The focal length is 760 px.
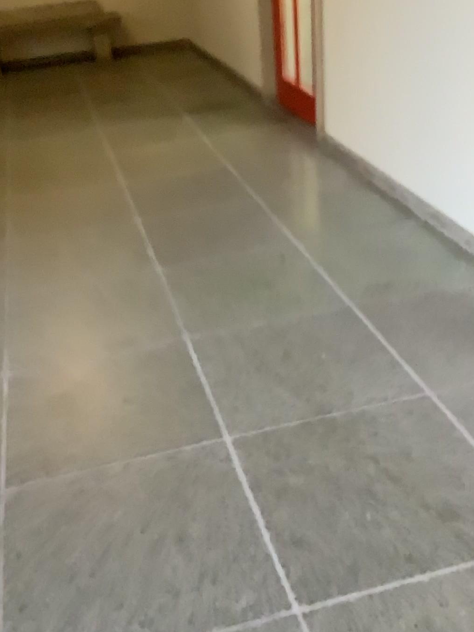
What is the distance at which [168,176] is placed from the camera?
4745 mm

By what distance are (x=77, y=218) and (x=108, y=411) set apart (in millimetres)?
1936

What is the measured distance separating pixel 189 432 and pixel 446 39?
209 centimetres

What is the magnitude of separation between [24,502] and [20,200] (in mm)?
2768

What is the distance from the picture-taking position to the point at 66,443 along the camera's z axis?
2.45 meters

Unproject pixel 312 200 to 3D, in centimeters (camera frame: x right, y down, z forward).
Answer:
(42, -64, 418)

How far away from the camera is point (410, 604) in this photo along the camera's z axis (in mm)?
1796

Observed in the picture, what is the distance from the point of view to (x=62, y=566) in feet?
6.55

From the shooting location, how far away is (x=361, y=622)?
177 cm

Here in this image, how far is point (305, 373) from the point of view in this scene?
2699mm

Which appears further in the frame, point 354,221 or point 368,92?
point 368,92

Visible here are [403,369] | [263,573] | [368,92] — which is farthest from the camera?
[368,92]

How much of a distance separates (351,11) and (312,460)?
9.83 feet

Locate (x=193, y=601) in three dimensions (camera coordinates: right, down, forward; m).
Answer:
(-0.11, 0.69, 1.87)

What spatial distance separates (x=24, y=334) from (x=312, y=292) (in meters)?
1.22

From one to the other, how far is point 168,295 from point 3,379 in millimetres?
828

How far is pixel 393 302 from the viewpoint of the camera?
10.1ft

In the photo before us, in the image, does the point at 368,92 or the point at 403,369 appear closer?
the point at 403,369

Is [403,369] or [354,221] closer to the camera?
[403,369]

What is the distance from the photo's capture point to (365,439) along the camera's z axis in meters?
2.35

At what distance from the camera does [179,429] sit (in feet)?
8.12

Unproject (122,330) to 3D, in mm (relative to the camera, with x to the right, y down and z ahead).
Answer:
(-465, 60, 3074)

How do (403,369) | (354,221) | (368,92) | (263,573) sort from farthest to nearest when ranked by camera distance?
(368,92) → (354,221) → (403,369) → (263,573)
